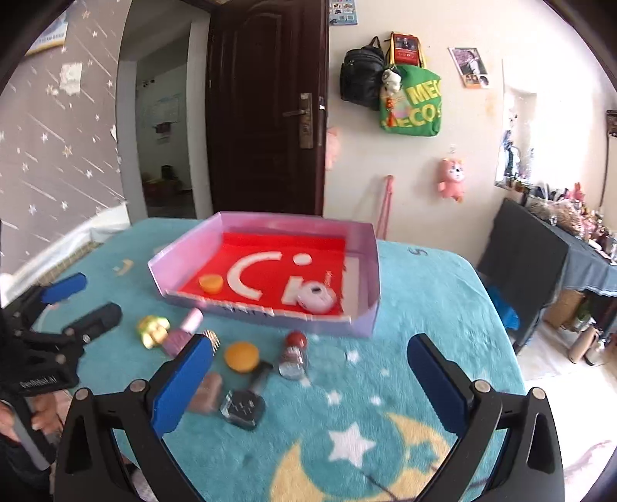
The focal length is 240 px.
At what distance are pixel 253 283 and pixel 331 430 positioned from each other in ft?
0.841

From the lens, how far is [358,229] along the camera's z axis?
17.03 inches

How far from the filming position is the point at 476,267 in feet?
4.470

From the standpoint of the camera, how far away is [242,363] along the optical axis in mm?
228

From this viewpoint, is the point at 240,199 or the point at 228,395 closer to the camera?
the point at 228,395

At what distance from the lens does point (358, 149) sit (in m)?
1.186

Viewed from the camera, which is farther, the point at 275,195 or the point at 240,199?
the point at 240,199

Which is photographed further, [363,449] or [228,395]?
[228,395]

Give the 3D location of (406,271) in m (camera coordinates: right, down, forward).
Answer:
(0.180, 0.006, 0.412)

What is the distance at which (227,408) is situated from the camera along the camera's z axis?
0.178 m

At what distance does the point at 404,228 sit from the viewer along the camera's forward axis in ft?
4.458

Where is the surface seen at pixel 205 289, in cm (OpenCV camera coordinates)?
(-15.7, 3.2, 33.4)

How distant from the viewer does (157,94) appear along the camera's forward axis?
286.8 cm

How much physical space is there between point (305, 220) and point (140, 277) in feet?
1.143

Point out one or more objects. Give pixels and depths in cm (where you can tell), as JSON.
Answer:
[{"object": "orange disc", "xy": [241, 356], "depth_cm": 23.5}, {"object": "clear disc", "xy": [327, 357]}, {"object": "dark bottle", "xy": [245, 405], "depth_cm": 18.3}]

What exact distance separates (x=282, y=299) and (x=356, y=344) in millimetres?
127

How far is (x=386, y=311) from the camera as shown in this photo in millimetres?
323

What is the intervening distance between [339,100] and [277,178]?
0.569m
